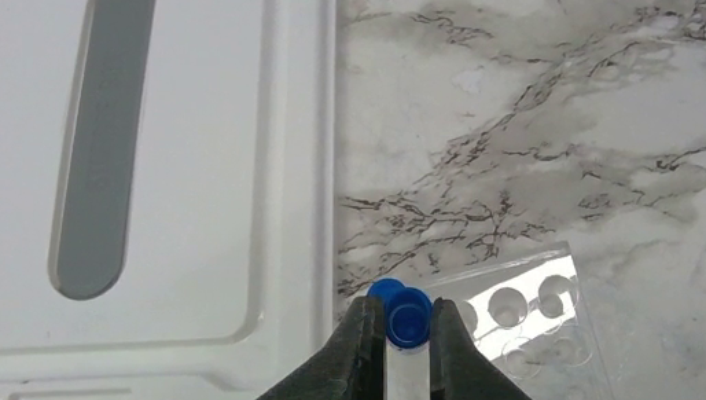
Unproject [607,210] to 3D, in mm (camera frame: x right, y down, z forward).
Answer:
(112, 5, 250)

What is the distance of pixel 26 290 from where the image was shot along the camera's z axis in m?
0.280

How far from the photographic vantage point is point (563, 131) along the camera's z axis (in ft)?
0.876

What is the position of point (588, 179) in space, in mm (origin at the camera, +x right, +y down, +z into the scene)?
(105, -9, 257)

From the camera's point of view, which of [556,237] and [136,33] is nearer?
[556,237]

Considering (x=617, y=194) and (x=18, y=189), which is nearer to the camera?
(x=617, y=194)

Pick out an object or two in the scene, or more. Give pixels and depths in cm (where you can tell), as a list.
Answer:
- blue cap (407,315): 14.1 cm
- clear vial rack (533,315)

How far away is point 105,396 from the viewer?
0.259 metres

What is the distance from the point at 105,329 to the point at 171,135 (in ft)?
0.300

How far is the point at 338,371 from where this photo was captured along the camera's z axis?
0.095 meters

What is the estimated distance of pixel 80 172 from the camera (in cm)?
29.5

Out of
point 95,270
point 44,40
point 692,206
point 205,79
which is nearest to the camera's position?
point 692,206

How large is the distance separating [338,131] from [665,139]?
15.2 cm

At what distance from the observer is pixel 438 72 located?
0.291 meters

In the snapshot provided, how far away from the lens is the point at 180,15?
1.036ft

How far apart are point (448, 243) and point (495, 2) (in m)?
0.128

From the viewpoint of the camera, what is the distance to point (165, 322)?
26.1 cm
